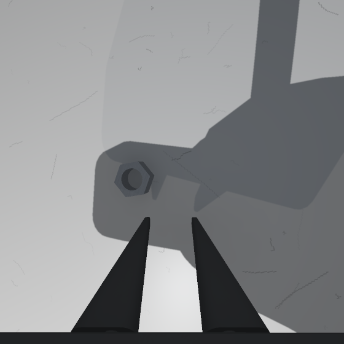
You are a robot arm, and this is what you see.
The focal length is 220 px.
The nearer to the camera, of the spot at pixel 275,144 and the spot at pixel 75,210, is the spot at pixel 275,144.
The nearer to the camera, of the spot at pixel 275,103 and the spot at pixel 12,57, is the spot at pixel 275,103.
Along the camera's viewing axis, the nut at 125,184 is 131 millimeters out.
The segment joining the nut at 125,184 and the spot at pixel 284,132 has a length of 95 millimeters.
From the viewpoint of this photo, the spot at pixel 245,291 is 126 millimeters away.
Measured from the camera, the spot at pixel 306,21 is 116 millimeters away.
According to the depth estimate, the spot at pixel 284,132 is 120 millimeters from the camera.
